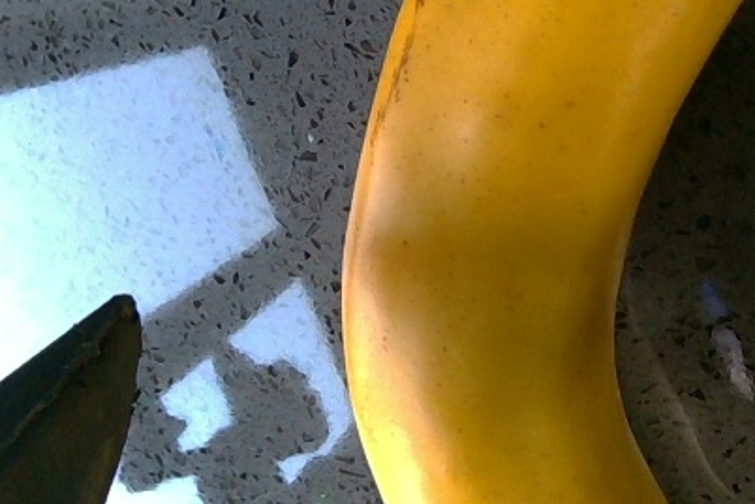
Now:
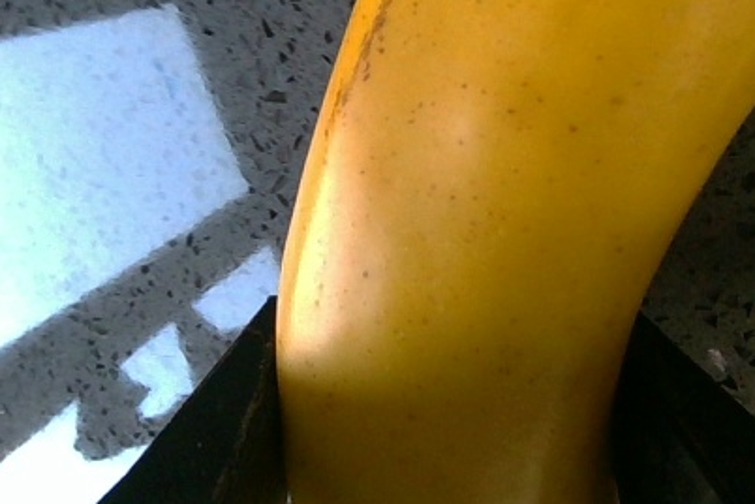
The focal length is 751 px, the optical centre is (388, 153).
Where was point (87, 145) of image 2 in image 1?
[147, 198]
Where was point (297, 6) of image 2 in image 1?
[325, 81]
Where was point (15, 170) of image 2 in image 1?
[85, 220]
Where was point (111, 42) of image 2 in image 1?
[169, 111]
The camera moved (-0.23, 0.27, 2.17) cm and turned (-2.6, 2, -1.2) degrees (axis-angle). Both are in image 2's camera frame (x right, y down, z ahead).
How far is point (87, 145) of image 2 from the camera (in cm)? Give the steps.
In image 1: (147, 198)
Lens distortion: small
With the camera's turn undone = (147, 198) rotated by (2.6, -2, 1.2) degrees = (118, 159)
Shift in x = 118 - 87 = 31 px
Pixels from centre = 118 - 388 = -270 px
Depth = (focal length * move right - pixels from centre * move ahead) / shift = (751 * (-0.23) - (-270) * 2.17) / 31 = (-172.73 - (-585.9)) / 31 = 413.17 / 31 = 13.3 cm
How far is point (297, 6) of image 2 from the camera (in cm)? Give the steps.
In image 1: (325, 81)
Lens distortion: small
With the camera's turn undone = (325, 81) rotated by (2.6, -2, 1.2) degrees = (300, 45)
Shift in y = 45 - 6 = 39 px
Pixels from centre = 45 - 153 = -108 px
Depth = (focal length * move down - pixels from centre * move ahead) / shift = (751 * 0.27 - (-108) * 2.17) / 39 = (202.77 - (-234.36)) / 39 = 437.13 / 39 = 11.2 cm
